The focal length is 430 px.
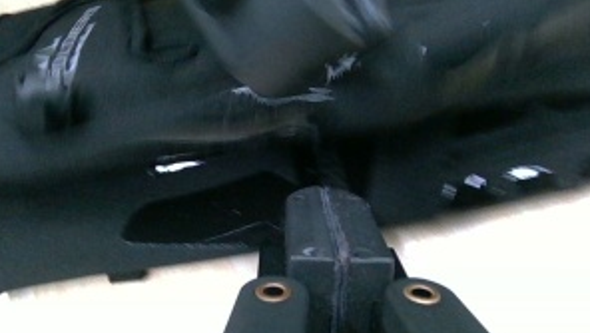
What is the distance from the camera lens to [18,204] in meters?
0.119

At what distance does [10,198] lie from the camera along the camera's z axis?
0.392 ft

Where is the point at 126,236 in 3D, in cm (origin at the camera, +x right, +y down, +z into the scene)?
(-4.6, 1.9, 11.5)

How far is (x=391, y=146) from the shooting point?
0.399ft

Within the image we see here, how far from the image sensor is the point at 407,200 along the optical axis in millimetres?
117

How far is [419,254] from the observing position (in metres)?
0.110

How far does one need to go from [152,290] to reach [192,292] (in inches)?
0.47

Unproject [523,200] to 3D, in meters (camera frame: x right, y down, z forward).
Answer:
(0.060, 0.009, 0.115)

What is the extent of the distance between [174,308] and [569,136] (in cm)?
12.0

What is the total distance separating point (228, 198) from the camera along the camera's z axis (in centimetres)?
11.9

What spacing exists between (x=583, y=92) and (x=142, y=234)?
0.127 meters

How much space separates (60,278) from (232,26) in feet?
0.279

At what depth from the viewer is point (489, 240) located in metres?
0.112

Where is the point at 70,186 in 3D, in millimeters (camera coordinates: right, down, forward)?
(-63, 6, 119)

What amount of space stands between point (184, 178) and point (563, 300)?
10.7 cm

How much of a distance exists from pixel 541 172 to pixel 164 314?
0.110 meters

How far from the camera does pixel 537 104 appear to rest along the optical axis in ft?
0.406

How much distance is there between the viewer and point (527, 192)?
0.379 feet
